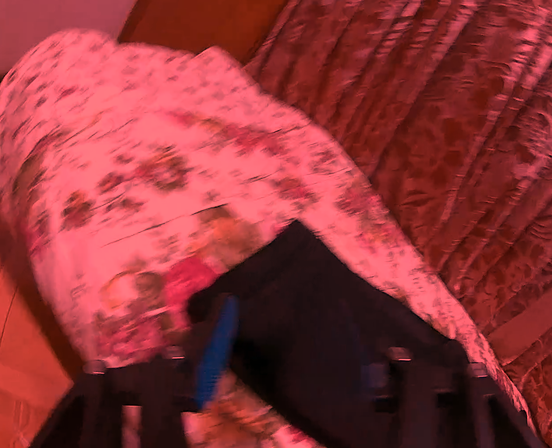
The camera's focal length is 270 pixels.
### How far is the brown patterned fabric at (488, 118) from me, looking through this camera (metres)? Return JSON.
{"result_m": 0.419}

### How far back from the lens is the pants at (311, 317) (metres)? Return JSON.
{"result_m": 0.225}

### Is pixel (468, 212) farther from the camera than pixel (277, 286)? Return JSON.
{"result": true}

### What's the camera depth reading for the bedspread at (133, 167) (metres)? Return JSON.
{"result_m": 0.230}

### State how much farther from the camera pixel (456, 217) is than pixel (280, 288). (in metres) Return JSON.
{"result_m": 0.319}

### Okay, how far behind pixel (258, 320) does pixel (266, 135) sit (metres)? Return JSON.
{"result_m": 0.318}

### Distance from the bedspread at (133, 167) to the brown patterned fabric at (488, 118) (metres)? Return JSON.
{"result_m": 0.641}

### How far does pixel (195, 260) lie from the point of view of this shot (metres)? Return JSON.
{"result_m": 0.209}

